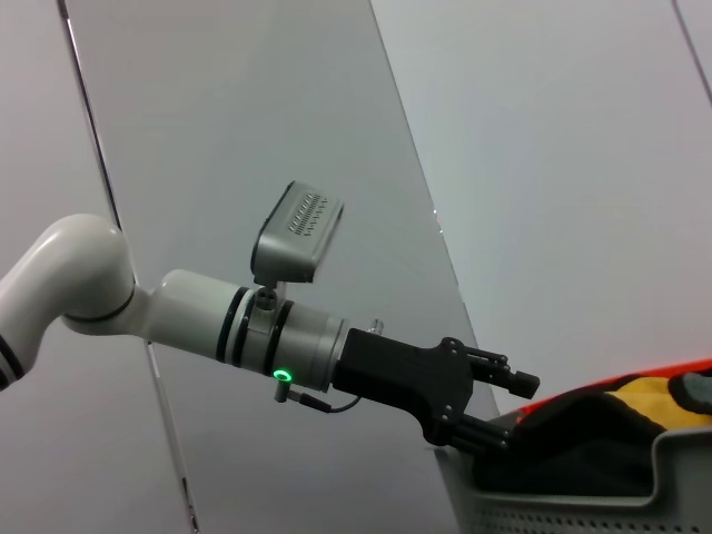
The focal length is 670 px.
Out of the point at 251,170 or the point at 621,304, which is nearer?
the point at 621,304

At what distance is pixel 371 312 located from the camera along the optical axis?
0.83 meters

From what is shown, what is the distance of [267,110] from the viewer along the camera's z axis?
2.851 feet

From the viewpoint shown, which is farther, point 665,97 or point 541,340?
point 541,340

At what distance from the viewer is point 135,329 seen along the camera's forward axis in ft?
1.65

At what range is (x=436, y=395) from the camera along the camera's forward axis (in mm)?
488

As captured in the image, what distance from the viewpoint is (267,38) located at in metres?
0.90

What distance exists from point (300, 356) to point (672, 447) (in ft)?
0.82

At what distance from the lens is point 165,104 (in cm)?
83.2

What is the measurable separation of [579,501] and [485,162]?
18.88 inches

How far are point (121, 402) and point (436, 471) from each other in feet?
1.19

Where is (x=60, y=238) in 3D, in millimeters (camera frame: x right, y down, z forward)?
(-199, -20, 446)

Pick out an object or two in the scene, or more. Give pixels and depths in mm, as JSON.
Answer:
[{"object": "pale wall", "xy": [555, 167], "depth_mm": 719}]

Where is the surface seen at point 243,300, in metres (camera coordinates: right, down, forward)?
(-0.089, 0.024, 0.500)

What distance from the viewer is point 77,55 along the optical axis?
2.686ft

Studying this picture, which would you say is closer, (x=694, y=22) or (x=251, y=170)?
(x=694, y=22)

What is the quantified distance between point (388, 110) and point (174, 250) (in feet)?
1.15

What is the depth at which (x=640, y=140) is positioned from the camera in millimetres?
630
